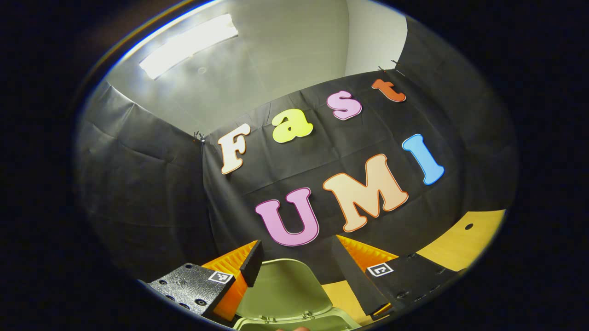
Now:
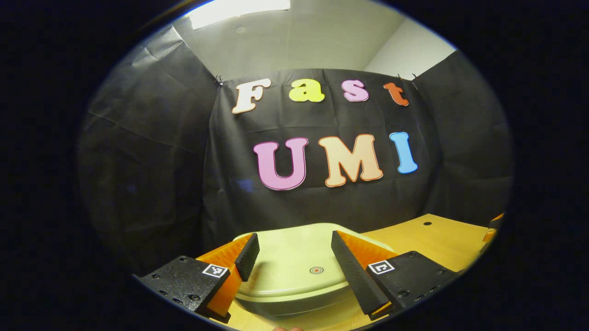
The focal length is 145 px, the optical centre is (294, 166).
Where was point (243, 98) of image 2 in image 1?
[228, 154]
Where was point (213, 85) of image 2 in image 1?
[194, 145]
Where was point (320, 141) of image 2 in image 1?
[325, 185]
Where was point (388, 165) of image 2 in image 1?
[411, 182]
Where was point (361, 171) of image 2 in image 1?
[382, 202]
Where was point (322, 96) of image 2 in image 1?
[310, 126]
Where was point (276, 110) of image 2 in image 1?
[265, 160]
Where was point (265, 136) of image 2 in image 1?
[263, 195]
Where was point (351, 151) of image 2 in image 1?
[364, 183]
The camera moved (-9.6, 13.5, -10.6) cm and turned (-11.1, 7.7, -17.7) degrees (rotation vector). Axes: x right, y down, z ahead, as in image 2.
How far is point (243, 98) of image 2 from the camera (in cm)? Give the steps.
Match in image 1: (228, 154)
Lens distortion: too large to triangulate
Depth by eye ≈ 80.1 cm
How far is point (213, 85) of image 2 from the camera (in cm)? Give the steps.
Match in image 1: (194, 145)
Lens distortion: too large to triangulate
Depth by eye ≈ 75.7 cm
